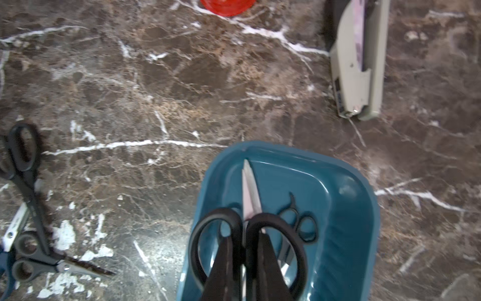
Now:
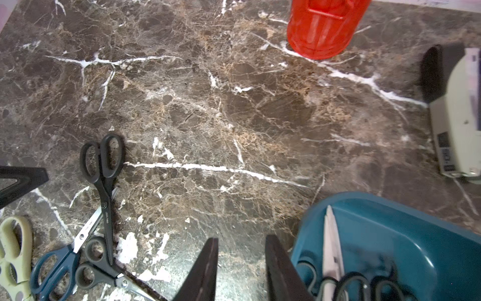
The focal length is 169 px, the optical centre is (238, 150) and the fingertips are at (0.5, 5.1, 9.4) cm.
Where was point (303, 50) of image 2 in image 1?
[213, 6]
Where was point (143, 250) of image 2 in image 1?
[80, 234]
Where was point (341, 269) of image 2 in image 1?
[258, 210]
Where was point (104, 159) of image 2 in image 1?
[16, 153]
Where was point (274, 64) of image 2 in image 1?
[187, 25]
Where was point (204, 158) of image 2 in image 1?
[127, 135]
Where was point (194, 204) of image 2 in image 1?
[124, 181]
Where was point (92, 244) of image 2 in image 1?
[24, 240]
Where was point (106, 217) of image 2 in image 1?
[32, 211]
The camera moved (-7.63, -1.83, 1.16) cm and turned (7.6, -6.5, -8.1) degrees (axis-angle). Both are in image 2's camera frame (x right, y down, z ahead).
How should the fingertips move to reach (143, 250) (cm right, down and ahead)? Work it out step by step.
In image 1: (80, 234)
Lens distortion: small
Without the rotation = (80, 234) rotated by (-7.6, 6.5, 8.1) degrees = (93, 232)
Parallax in x = 93 - 143 = -50 px
Pixels from centre = 93 - 238 = -145 px
Depth = (focal length × move right - pixels from centre × move ahead) / parallax = (169 × (-7.63) - (-145) × 1.16) / (-50) = (-1289.47 - (-168.2)) / (-50) = -1121.27 / (-50) = 22.4 cm
Right of the camera ≈ -12.6 cm
Down from the camera ≈ 12.3 cm
Offset = (right, down, depth) - fingertips = (-12.6, 12.3, 22.4) - (0.5, 5.1, 9.4) = (-13.1, 7.2, 13.0) cm
Between the fingers? no
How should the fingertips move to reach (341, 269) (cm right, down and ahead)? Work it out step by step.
In image 1: (258, 210)
Lens distortion: small
Without the rotation = (258, 210) rotated by (-7.6, 6.5, 8.1) degrees = (268, 242)
Parallax in x = 268 - 341 = -73 px
Pixels from centre = 268 - 238 = 30 px
Depth = (focal length × move right - pixels from centre × move ahead) / parallax = (169 × (-7.63) - 30 × 1.16) / (-73) = (-1289.47 - 34.8) / (-73) = -1324.27 / (-73) = 18.1 cm
Right of the camera ≈ 11.1 cm
Down from the camera ≈ 11.9 cm
Offset = (right, down, depth) - fingertips = (11.1, 11.9, 18.1) - (0.5, 5.1, 9.4) = (10.6, 6.8, 8.7) cm
Between the fingers? no
